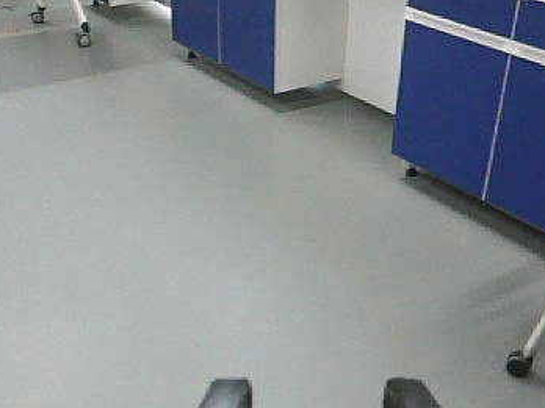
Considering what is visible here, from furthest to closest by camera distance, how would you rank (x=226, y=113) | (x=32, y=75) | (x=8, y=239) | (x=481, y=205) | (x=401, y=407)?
(x=32, y=75)
(x=226, y=113)
(x=481, y=205)
(x=8, y=239)
(x=401, y=407)

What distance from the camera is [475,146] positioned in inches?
84.80

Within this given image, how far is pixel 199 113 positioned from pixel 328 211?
909mm

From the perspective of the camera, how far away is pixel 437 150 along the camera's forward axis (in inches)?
89.84

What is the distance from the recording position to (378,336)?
5.753 feet

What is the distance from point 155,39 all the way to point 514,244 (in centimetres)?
232.3

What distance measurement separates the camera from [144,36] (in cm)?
389.9

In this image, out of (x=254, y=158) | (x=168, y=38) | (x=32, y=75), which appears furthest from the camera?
(x=168, y=38)

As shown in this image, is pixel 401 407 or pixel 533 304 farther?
pixel 533 304

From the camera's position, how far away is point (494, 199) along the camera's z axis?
2146 millimetres

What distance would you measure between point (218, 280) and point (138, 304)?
0.691ft

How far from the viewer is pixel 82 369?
165.3 cm

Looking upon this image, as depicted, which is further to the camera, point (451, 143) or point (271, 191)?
point (271, 191)

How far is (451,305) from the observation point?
187.2cm

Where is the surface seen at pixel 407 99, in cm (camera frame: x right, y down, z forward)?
(40.8, -31.6, 233.0)

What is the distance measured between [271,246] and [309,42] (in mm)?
1113

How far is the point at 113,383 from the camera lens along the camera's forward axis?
1614 mm

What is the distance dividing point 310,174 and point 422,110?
443 mm

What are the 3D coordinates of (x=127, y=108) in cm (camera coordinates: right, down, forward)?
(-55.6, -36.6, 303.6)

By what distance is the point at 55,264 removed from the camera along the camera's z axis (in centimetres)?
202.1

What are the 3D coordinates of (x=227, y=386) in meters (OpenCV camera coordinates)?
(-0.006, 0.026, 0.111)

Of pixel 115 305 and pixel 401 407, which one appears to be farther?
pixel 115 305

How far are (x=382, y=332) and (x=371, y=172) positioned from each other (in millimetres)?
891
